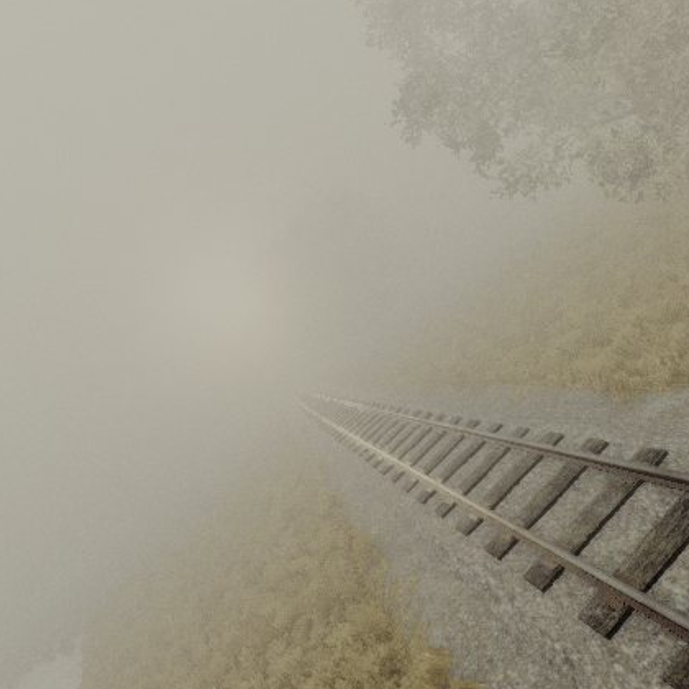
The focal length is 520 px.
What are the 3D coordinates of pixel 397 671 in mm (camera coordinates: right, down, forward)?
(845, 5133, 8727)

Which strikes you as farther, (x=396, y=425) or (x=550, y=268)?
(x=550, y=268)

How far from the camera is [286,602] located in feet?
42.8

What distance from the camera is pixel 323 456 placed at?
80.0ft

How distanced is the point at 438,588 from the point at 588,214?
2493cm

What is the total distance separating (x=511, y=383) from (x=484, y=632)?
9.00 m

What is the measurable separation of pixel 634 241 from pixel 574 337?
5595 millimetres

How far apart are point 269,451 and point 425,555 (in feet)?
104

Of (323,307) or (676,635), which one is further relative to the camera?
(323,307)

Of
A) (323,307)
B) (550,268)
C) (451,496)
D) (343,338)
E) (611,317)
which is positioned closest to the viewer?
(451,496)

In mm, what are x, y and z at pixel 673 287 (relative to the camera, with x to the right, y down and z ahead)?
(7285, -1298, 11559)

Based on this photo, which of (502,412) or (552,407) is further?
(502,412)

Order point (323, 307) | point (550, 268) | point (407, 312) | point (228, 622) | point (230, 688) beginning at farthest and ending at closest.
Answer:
point (323, 307) → point (407, 312) → point (550, 268) → point (228, 622) → point (230, 688)

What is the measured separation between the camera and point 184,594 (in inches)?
828

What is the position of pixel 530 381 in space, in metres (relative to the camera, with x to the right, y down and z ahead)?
(5.13, 0.95, 14.58)

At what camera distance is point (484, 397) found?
15043 mm

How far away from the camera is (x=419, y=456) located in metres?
14.1

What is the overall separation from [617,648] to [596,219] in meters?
24.0

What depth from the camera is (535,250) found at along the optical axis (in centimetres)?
3131

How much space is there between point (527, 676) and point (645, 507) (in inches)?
95.6
